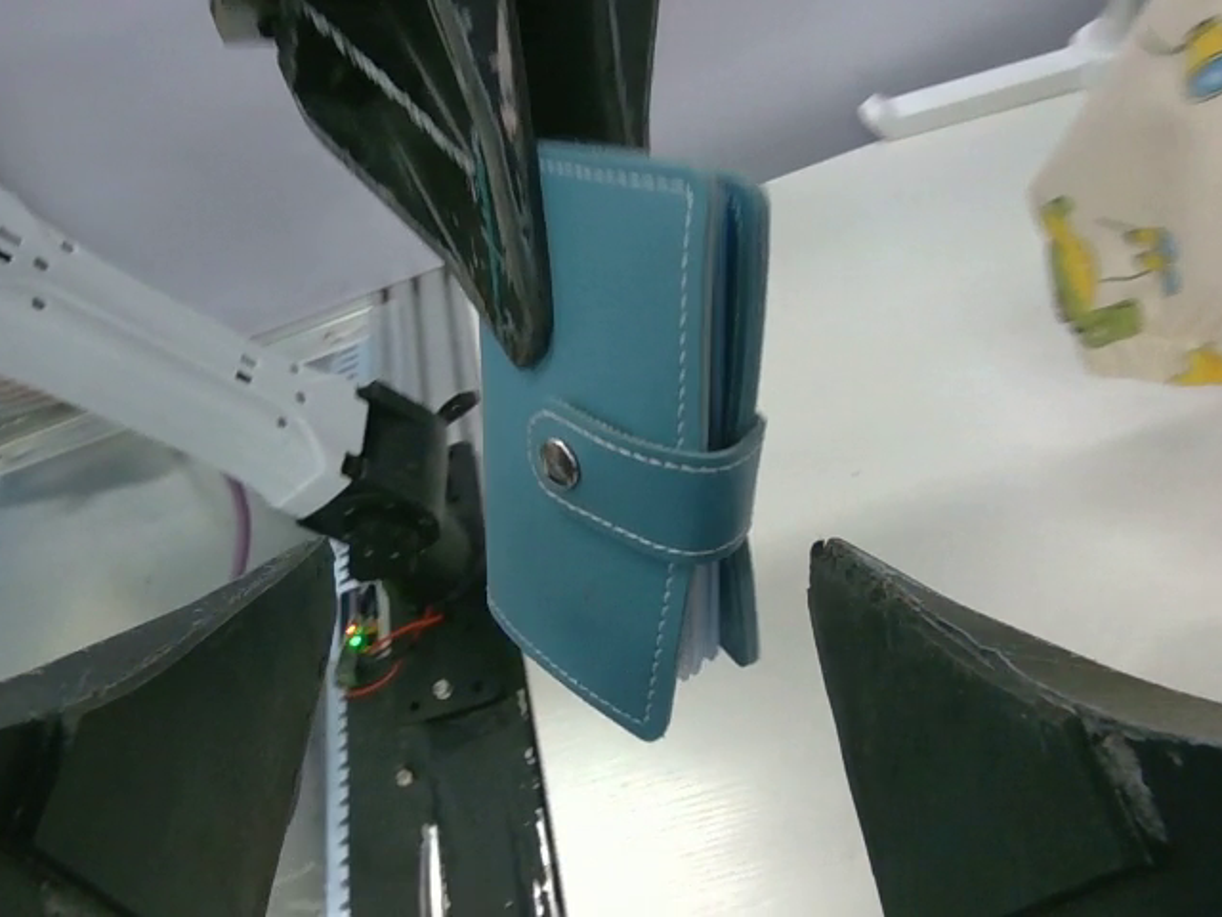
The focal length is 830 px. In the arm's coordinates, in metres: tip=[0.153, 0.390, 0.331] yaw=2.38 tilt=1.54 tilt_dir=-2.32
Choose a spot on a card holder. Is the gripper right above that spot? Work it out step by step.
Card holder: pixel (625, 425)
Where the gripper would land: (583, 577)
Gap right in the picture ≈ 0.014 m
Gap up in the picture ≈ 0.012 m
Picture right, in the arm's axes = (cos(yaw), sin(yaw)) = (cos(2.38), sin(2.38)) = (-0.724, 0.690)
Picture up, in the arm's axes = (-sin(yaw), cos(yaw)) = (-0.690, -0.724)
Move = gap right × picture right + gap up × picture up = 0.014 × (-0.724, 0.690) + 0.012 × (-0.690, -0.724) = (-0.018, 0.001) m
Goal = tip + move = (0.153, 0.390) + (-0.018, 0.001) = (0.135, 0.391) m
Distance to move = √((-0.018)² + 0.001²) = 0.018 m
Lined up (within 0.02 m)? 0.018 < 0.02, so yes
